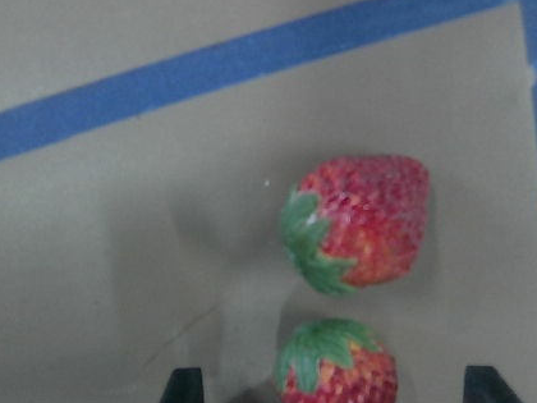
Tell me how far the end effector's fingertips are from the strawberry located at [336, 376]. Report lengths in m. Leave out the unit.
0.020

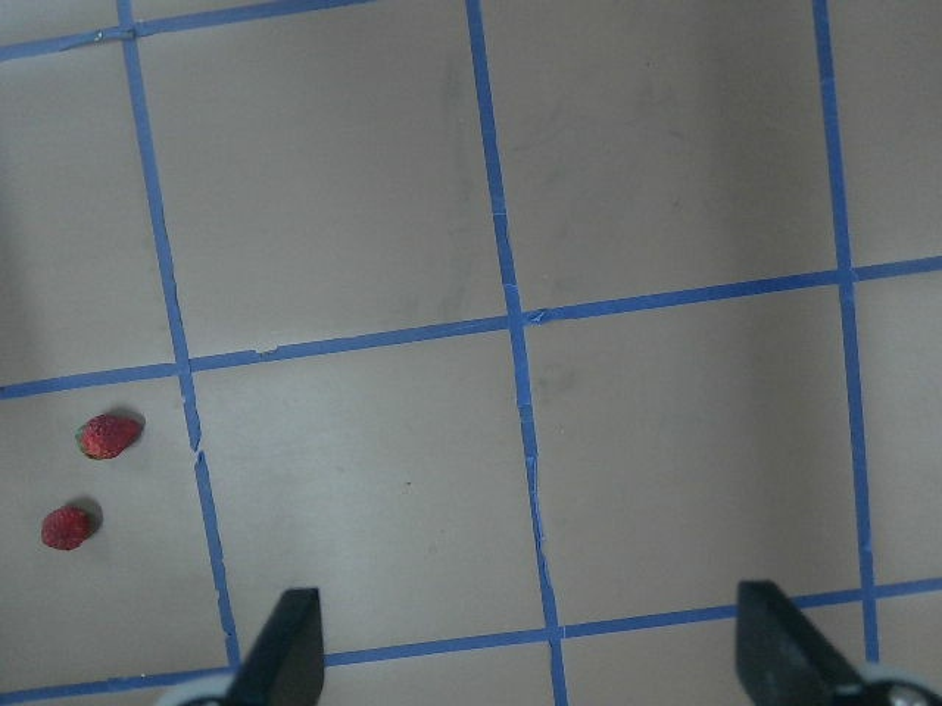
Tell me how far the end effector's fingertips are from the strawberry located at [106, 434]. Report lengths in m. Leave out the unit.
0.416

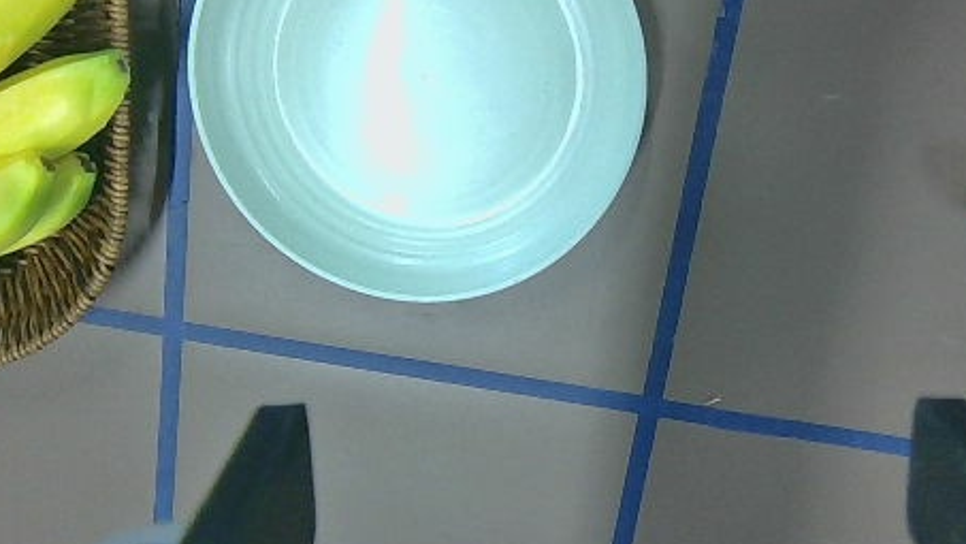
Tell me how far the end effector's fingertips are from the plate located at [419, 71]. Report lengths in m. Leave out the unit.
0.303

